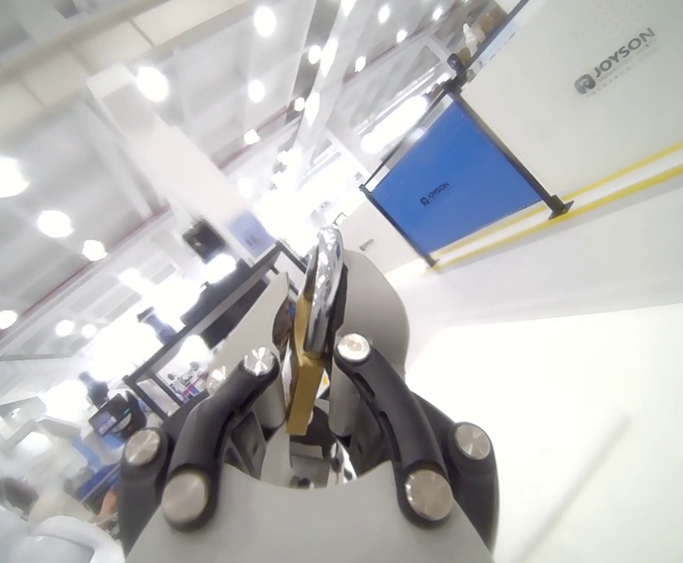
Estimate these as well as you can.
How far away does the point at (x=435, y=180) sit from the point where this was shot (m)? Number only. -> 2.71
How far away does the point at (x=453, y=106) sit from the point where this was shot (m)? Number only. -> 2.17
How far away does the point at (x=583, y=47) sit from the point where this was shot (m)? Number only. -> 1.53
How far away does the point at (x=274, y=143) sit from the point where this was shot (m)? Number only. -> 5.73
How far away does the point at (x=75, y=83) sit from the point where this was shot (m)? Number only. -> 2.29
